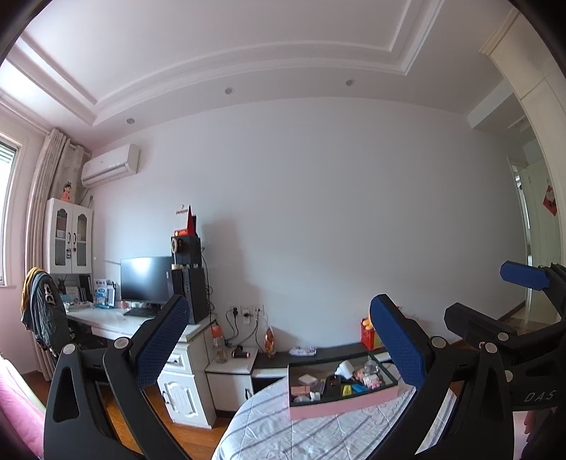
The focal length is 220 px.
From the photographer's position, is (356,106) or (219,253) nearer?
(219,253)

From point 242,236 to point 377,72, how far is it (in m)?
1.871

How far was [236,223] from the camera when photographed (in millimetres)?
1659

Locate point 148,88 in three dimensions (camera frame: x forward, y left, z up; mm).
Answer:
(1426, 1206, 1341)

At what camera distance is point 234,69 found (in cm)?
141.2

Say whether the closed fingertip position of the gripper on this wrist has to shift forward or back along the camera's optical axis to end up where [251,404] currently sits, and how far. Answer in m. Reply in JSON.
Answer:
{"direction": "forward", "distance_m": 0.331}

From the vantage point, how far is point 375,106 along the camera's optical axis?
1784mm

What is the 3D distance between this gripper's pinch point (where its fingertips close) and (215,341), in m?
1.354

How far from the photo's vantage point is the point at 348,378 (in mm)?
525

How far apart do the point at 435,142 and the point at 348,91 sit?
41.87 inches

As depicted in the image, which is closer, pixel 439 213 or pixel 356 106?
pixel 439 213

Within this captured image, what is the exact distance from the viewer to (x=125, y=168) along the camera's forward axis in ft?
5.512

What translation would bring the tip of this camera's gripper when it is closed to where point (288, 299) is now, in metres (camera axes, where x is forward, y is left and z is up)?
(1.425, -0.075, -0.459)

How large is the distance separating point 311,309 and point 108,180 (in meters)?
2.373

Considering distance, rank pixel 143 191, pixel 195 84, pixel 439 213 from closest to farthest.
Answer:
pixel 195 84 < pixel 439 213 < pixel 143 191

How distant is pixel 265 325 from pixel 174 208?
1.208 meters

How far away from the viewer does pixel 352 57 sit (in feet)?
4.346

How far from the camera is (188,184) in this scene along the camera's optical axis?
5.696 ft

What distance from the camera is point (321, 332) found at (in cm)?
150.7

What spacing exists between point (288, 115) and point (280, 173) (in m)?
0.612

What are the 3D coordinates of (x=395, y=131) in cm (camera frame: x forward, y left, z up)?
(173.3, -114.4, 98.3)

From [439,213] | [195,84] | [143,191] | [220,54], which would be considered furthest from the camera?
[143,191]

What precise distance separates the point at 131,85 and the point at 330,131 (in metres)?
1.916

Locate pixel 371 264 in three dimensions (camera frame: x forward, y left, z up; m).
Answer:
(1.564, -0.722, -0.241)

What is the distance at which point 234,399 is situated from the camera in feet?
3.609

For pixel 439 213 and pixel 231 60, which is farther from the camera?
pixel 439 213

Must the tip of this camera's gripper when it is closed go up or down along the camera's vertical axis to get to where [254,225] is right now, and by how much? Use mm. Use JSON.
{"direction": "up", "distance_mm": 87}
